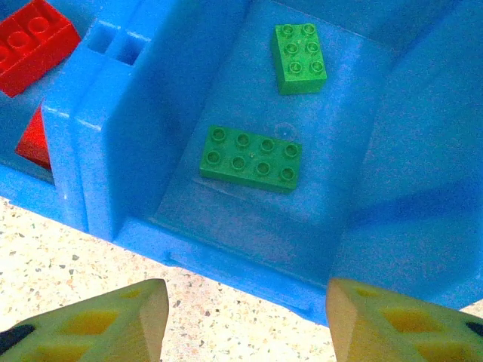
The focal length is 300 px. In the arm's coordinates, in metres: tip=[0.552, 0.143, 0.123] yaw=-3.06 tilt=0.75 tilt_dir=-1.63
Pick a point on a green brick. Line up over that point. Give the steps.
Green brick: at (242, 157)
Where the gripper would land: (233, 285)
Offset right in the picture: about 0.008 m
Offset up in the picture: about 0.076 m
Picture right, in the arm's axes = (cos(yaw), sin(yaw)) = (cos(-3.06), sin(-3.06)) = (-0.997, -0.082)
Picture up, in the arm's axes = (-sin(yaw), cos(yaw)) = (0.082, -0.997)
Move = offset right * picture right + offset up * picture up = 0.008 * (-0.997, -0.082) + 0.076 * (0.082, -0.997) = (-0.002, -0.076) m
New position = tip + move = (0.552, 0.143) + (-0.002, -0.076) = (0.550, 0.067) m
Length of the move = sqrt((-0.002)^2 + (-0.076)^2) = 0.076 m
Lined up before the move (within 0.02 m)? 0.076 >= 0.02, so no
